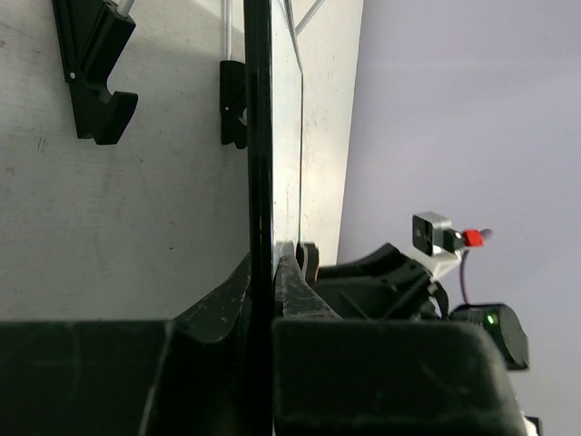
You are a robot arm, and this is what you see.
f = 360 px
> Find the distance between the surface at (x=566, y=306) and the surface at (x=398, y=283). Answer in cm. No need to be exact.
54 cm
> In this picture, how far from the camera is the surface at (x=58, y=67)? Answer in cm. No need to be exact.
18 cm
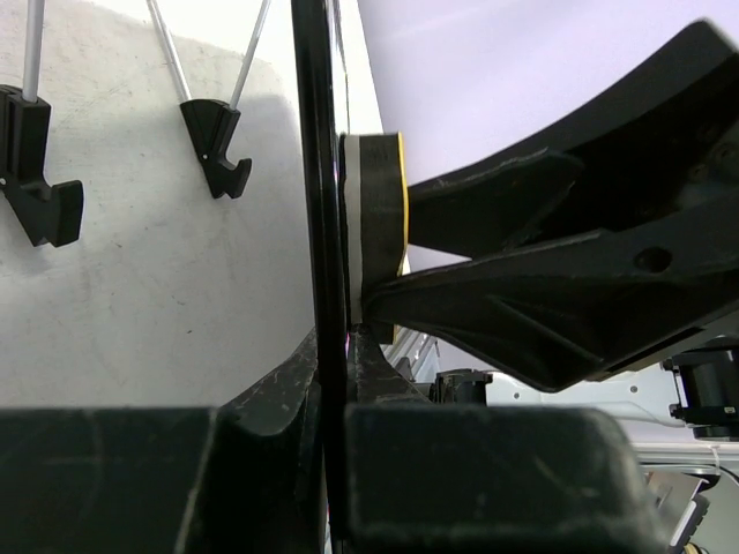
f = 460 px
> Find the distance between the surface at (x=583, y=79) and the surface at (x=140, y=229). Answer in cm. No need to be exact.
70 cm
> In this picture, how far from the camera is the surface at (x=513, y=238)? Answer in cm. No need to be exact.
18 cm
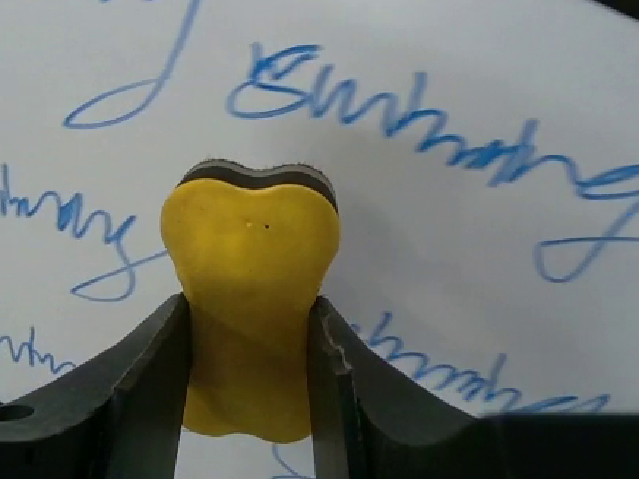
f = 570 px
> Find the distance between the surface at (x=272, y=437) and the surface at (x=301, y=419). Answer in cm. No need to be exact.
1 cm
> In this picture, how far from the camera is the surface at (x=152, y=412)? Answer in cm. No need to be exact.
9 cm
